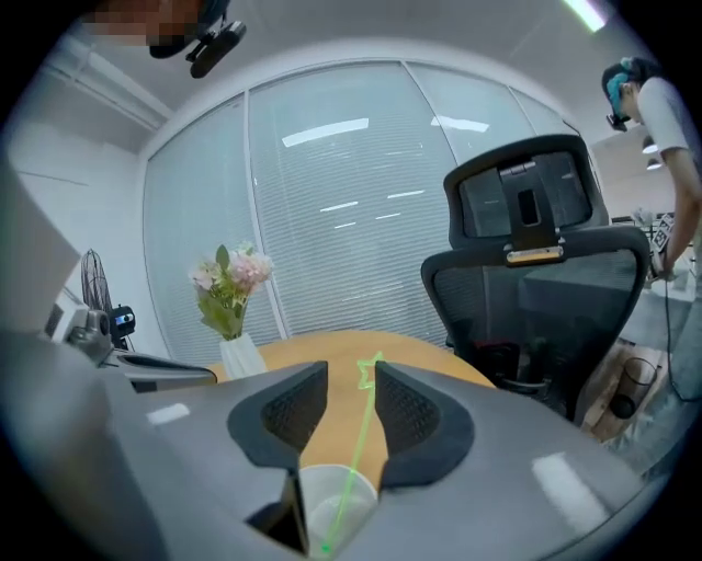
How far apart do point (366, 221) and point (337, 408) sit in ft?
2.334

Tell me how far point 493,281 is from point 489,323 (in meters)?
0.131

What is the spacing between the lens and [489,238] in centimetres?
25.8

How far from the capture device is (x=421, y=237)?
74.9cm

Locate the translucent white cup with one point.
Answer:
(332, 506)

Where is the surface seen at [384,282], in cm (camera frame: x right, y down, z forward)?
(16.0, 0.9, 77.1)

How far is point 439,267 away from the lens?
0.364 metres

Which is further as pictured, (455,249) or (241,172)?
(241,172)

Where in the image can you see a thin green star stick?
(353, 461)

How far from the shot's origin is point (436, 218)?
0.739 metres

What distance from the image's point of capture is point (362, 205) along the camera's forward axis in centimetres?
73.8

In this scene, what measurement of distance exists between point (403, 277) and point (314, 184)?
62.2cm

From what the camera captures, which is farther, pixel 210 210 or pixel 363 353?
pixel 210 210

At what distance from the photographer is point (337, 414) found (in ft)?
0.928

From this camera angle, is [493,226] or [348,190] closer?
[493,226]

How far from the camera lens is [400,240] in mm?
752

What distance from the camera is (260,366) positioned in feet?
0.741

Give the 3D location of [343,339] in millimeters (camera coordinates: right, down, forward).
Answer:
(-27, 240, 654)

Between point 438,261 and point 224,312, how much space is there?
42.3cm
